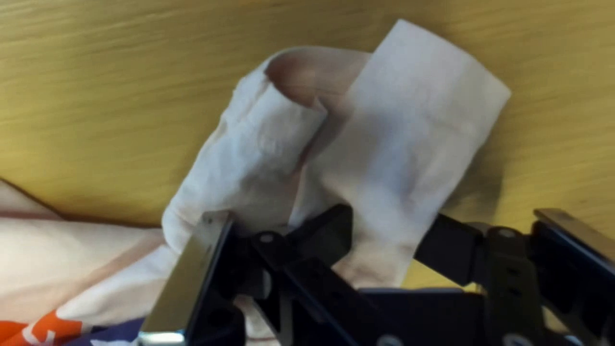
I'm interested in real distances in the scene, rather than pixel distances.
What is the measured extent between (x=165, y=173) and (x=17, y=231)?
0.064 m

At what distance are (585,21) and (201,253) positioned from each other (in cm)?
17.1

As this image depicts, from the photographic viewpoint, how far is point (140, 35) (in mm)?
125

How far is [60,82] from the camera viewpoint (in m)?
0.128

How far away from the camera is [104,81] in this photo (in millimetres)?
129

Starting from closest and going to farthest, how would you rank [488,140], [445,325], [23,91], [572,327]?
[445,325] < [572,327] < [23,91] < [488,140]

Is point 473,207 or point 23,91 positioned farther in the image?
point 473,207

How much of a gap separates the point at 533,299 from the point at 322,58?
0.097 metres

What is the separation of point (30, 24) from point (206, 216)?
0.089 meters

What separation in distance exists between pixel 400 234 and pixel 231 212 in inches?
2.69

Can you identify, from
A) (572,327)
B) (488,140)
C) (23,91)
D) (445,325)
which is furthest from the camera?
(488,140)

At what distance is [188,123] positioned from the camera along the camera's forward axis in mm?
137

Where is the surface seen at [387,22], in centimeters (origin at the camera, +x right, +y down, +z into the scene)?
(3.0, -5.6, 13.1)

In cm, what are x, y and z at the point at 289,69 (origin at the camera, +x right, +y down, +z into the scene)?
(-0.6, -3.8, 12.8)

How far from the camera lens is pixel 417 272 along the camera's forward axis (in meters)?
0.176

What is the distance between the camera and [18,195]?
14.0 cm

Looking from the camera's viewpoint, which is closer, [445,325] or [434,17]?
[445,325]

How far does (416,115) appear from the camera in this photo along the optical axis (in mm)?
130

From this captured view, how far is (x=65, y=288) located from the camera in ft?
0.509

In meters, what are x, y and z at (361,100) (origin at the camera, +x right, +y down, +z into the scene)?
(0.020, -0.027, 0.131)

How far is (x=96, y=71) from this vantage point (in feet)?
0.419

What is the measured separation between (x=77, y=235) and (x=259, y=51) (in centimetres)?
10.7

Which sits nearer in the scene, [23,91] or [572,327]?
[572,327]
